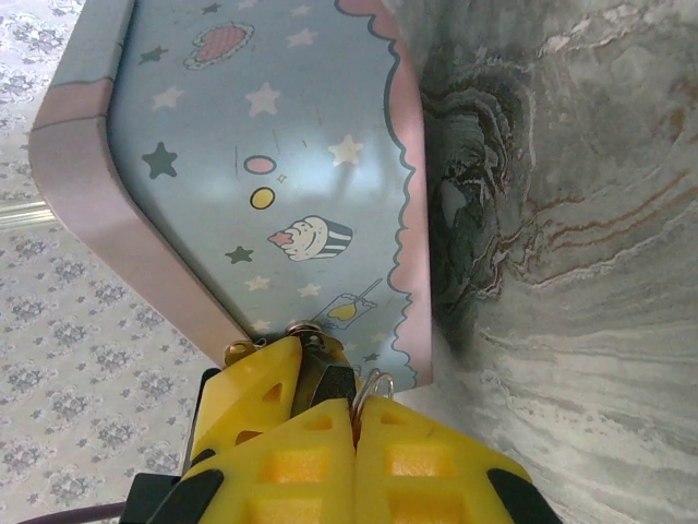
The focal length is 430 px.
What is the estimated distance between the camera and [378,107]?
0.286ft

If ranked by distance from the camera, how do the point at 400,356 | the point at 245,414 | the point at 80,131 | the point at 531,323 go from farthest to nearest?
1. the point at 400,356
2. the point at 531,323
3. the point at 245,414
4. the point at 80,131

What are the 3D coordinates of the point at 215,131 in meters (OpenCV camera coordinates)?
(-0.027, -0.026, 0.086)

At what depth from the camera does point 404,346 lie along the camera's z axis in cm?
15.5

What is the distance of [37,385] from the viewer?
2.149 ft

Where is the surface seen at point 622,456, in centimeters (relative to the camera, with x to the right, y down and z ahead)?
(6.8, 4.8, 10.5)

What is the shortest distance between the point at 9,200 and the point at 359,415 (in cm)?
89.2

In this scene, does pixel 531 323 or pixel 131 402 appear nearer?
pixel 531 323

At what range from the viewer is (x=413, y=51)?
6.97 inches

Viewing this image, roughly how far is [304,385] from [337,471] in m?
0.055

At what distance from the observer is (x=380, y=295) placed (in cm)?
12.7

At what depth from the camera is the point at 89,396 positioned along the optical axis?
655 mm

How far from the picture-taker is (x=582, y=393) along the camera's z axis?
0.115 meters

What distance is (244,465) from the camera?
0.216 feet

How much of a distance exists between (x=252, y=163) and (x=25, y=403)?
76.9cm

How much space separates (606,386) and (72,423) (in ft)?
2.465

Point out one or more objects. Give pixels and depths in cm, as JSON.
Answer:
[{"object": "padlock", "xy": [327, 382], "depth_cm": 11.7}]

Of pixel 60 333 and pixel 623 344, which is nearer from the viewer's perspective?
pixel 623 344
